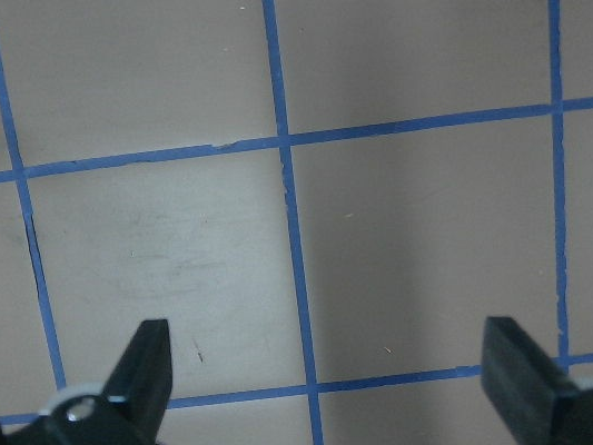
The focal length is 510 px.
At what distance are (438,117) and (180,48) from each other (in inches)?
9.12

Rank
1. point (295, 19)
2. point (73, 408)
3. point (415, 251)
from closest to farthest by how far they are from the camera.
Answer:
point (73, 408) → point (295, 19) → point (415, 251)

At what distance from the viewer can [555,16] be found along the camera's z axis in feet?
1.44

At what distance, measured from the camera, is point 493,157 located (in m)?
0.46

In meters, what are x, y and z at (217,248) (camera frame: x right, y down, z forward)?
(-0.071, 0.023, 0.462)

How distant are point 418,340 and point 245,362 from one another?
0.16m

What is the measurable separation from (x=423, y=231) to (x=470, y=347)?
11.6 centimetres

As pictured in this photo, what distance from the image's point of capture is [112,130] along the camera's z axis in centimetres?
44.6

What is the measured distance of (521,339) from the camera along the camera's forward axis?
4.76 inches

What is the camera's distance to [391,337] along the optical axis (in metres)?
0.48

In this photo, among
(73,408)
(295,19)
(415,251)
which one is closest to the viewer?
(73,408)

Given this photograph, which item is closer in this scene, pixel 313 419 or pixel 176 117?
pixel 176 117

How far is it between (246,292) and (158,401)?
13.82 inches

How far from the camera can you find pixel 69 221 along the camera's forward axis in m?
0.46

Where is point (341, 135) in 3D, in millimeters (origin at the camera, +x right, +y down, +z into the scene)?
(39, -77, 450)

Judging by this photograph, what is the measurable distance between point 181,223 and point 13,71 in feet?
0.64

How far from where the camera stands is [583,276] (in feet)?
1.54

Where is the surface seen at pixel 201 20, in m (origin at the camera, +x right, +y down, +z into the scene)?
(-0.081, -0.173, 0.434)

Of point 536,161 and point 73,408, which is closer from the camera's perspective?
point 73,408

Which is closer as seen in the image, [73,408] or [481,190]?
[73,408]

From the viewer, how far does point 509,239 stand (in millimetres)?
465

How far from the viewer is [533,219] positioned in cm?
46.3

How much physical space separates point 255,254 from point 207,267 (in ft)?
0.15
